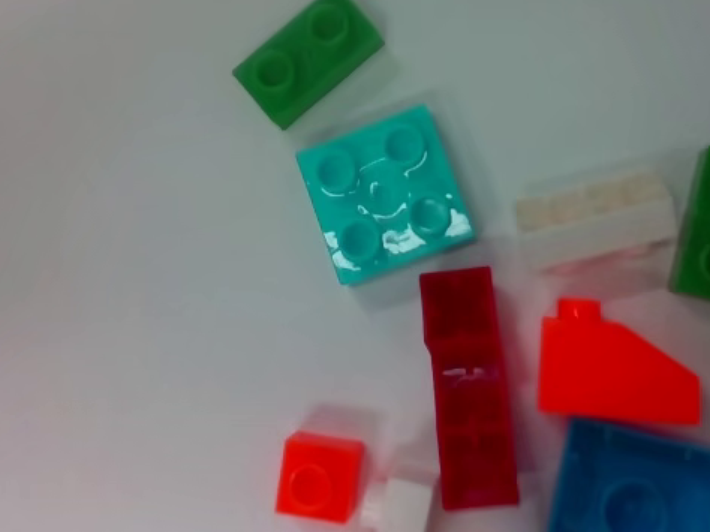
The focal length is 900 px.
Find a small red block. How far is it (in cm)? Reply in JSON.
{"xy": [319, 465], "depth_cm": 19.1}
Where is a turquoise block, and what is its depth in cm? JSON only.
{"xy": [382, 186], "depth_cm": 19.6}
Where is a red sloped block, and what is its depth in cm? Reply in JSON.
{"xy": [602, 370], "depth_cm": 18.5}
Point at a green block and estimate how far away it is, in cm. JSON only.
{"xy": [328, 38], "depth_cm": 20.2}
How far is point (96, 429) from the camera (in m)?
0.204
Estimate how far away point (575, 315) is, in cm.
18.9
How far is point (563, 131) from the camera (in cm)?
20.3
